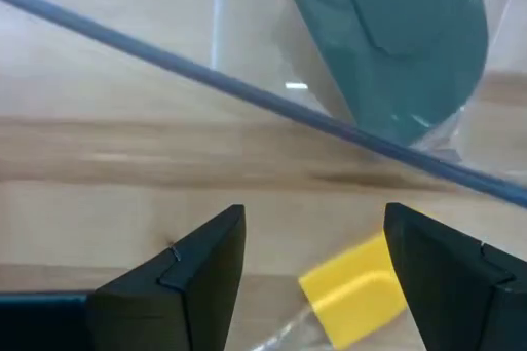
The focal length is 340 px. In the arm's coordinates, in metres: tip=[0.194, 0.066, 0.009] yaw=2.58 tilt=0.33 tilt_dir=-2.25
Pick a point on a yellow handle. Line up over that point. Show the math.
Yellow handle: at (353, 283)
Where the gripper would land: (314, 208)
Gap right in the image ~ 0.015 m
Gap up in the image ~ -0.030 m
Image right, in the arm's axes = (cos(yaw), sin(yaw)) = (cos(2.58), sin(2.58)) = (-0.846, 0.533)
Image up, in the arm's axes = (-sin(yaw), cos(yaw)) = (-0.533, -0.846)
Move = gap right * image right + gap up * image up = 0.015 * (-0.846, 0.533) + (-0.030) * (-0.533, -0.846) = (0.003, 0.033) m
Target = tip + move = (0.194, 0.066) + (0.003, 0.033) = (0.197, 0.099) m
Length of the move = sqrt(0.003**2 + 0.033**2) = 0.033 m
Lined up to begin with (within 0.02 m)? 0.033 >= 0.02, so no
